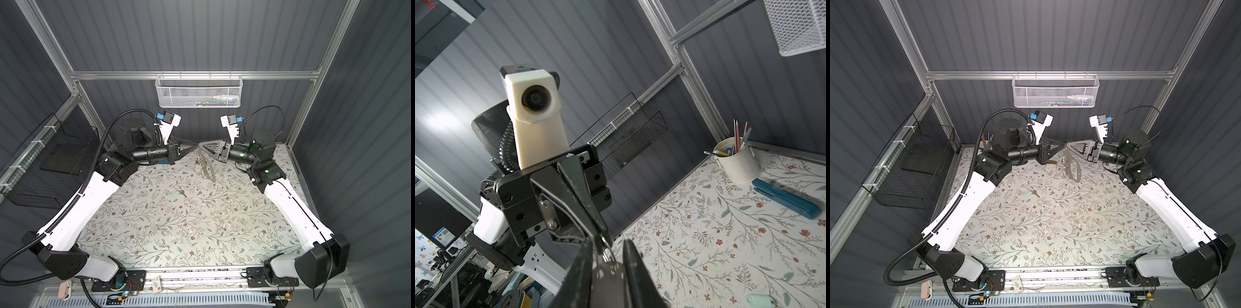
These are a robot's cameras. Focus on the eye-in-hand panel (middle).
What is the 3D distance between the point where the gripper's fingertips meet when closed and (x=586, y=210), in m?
0.028

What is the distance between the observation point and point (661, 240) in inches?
25.16

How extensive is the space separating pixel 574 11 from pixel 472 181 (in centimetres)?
72.1

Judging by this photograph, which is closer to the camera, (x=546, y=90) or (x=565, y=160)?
(x=546, y=90)

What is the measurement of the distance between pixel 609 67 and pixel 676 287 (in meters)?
0.715

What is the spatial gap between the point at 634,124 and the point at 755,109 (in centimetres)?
41.7

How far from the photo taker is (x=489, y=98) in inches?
23.45

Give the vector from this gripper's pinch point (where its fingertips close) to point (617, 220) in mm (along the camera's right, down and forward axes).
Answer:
(-9, 252, 745)

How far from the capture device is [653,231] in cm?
68.6

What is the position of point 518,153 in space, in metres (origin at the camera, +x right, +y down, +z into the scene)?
(-0.092, -0.001, 0.149)

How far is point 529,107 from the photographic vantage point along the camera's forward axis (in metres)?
0.126

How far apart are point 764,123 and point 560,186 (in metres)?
0.747

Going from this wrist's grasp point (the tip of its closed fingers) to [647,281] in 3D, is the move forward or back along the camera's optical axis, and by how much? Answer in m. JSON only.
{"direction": "back", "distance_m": 0.027}

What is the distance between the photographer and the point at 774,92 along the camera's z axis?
20.78 inches

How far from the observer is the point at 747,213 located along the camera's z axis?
0.528 m

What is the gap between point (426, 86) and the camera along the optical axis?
542 mm

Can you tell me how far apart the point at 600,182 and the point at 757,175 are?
602mm

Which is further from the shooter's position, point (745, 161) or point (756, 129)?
point (756, 129)

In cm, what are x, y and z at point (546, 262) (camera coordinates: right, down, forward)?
(-19.8, 27.1, 45.0)

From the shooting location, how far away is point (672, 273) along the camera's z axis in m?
0.531

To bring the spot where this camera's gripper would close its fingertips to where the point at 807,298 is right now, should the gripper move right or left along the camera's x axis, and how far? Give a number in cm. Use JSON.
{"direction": "right", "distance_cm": 35.5}

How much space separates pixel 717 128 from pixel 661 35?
45.9cm

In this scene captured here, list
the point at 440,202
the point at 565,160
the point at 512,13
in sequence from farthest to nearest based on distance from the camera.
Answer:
the point at 440,202 → the point at 512,13 → the point at 565,160

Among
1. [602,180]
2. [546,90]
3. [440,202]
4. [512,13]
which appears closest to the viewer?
[546,90]

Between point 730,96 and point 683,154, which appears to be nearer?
point 730,96

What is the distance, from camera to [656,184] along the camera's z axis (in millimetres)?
844

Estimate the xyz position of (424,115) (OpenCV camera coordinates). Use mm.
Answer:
(-699, -128, 560)
